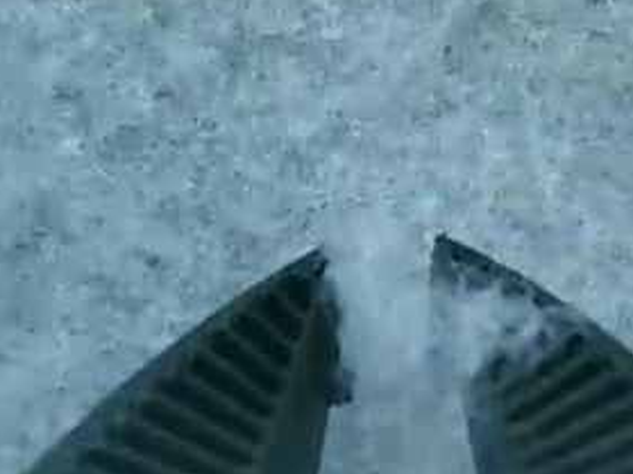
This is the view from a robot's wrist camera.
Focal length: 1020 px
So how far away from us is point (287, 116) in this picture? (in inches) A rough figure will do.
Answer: Maybe 5 in.
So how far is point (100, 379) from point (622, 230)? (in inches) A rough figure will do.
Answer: Roughly 3 in.
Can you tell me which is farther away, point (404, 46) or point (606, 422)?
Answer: Point (404, 46) is farther.
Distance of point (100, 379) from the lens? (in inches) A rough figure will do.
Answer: I'd say 6 in.
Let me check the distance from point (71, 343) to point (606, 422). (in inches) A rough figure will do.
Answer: About 3 in apart.
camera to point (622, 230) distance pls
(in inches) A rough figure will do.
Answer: 5 in or so.
